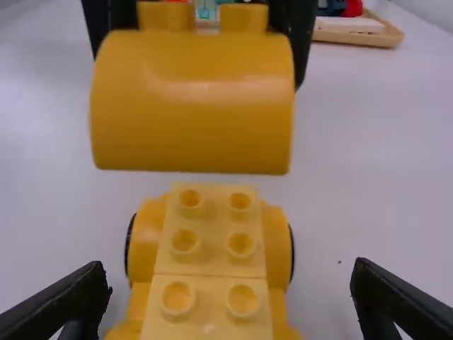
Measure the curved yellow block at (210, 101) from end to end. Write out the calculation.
Physical size ~ 3.3 cm
Edges: (90, 98), (292, 104)
Size in pixels = sqrt((292 - 90)**2 + (104 - 98)**2) = 202 px
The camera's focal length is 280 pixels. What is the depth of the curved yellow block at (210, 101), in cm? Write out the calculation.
Depth = focal length * physical size / size in pixels = 280 * 3.3 / 202 = 4.6 cm
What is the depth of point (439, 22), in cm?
49.5
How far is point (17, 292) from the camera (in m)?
0.11
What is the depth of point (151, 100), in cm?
4.6
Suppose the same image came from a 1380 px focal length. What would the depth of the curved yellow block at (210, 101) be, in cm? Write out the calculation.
Depth = focal length * physical size / size in pixels = 1380 * 3.3 / 202 = 22.5 cm
